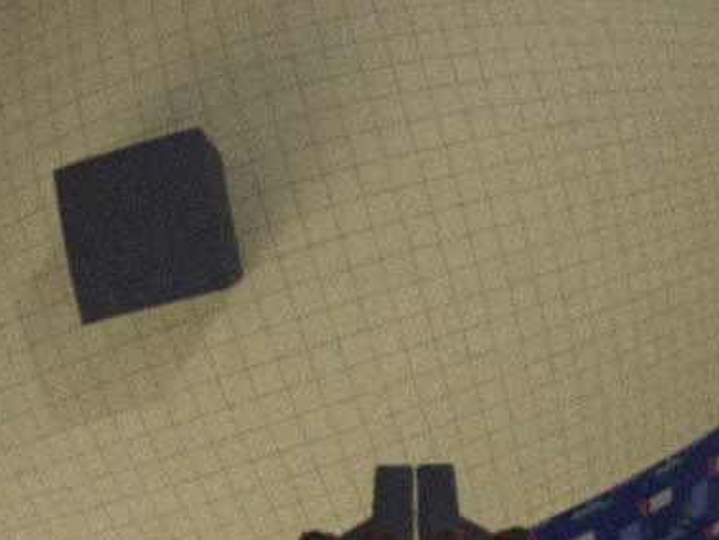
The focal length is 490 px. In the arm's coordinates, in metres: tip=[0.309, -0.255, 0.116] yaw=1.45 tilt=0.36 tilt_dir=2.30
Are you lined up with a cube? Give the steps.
Cube: at (147, 226)
Going straight down, the gripper lands at: (356, 380)
Gap right in the picture ≈ -0.078 m
Gap up in the picture ≈ 0.074 m
Picture right, in the arm's axes = (cos(yaw), sin(yaw)) = (cos(1.45), sin(1.45)) = (0.121, 0.993)
Picture up, in the arm's axes = (-sin(yaw), cos(yaw)) = (-0.993, 0.121)
Move = gap right × picture right + gap up × picture up = -0.078 × (0.121, 0.993) + 0.074 × (-0.993, 0.121) = (-0.083, -0.068) m
Target = tip + move = (0.309, -0.255) + (-0.083, -0.068) = (0.226, -0.323) m
Length of the move = √((-0.083)² + (-0.068)²) = 0.107 m
Lined up (within 0.02 m)? 0.107 ≥ 0.02, so no
